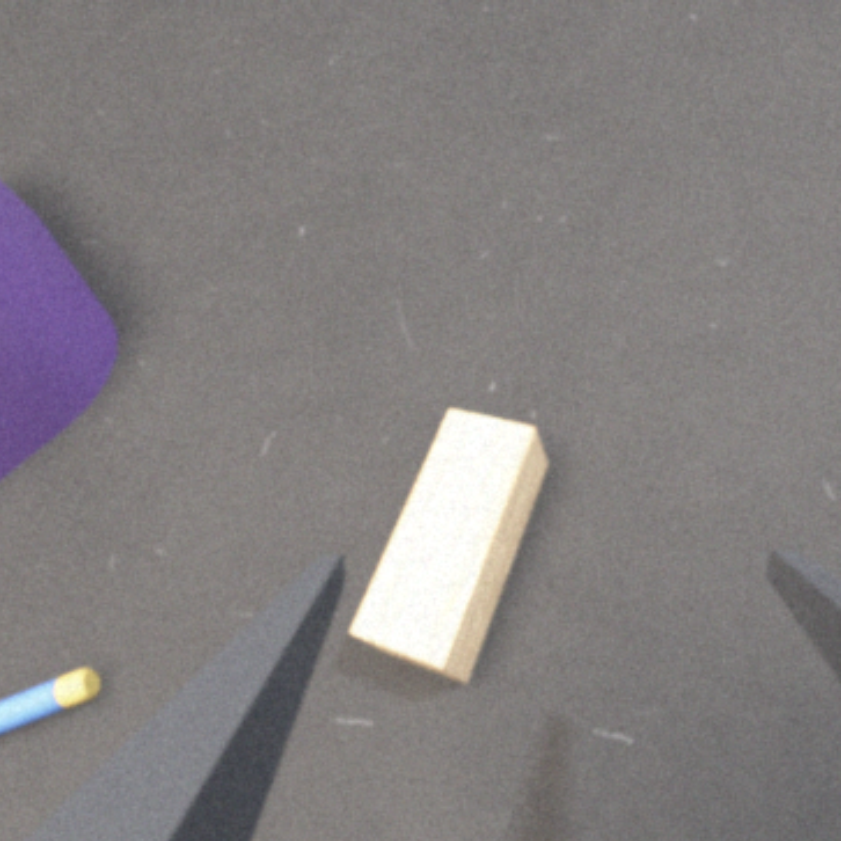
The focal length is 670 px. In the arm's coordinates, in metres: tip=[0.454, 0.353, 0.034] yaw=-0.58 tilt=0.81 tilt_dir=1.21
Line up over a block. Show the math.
Block: pixel (455, 545)
Spot straight below the gripper: (600, 662)
Gap right in the image ~ -0.035 m
Gap up in the image ~ 0.027 m
Image right, in the arm's axes = (cos(yaw), sin(yaw)) = (cos(-0.58), sin(-0.58)) = (0.836, -0.548)
Image up, in the arm's axes = (-sin(yaw), cos(yaw)) = (0.548, 0.836)
Move = gap right * image right + gap up * image up = -0.035 * (0.836, -0.548) + 0.027 * (0.548, 0.836) = (-0.014, 0.042) m
New position = tip + move = (0.454, 0.353) + (-0.014, 0.042) = (0.440, 0.395) m
Distance to move = sqrt((-0.014)**2 + 0.042**2) = 0.044 m
Lined up already (within 0.02 m)? 0.044 >= 0.02, so no
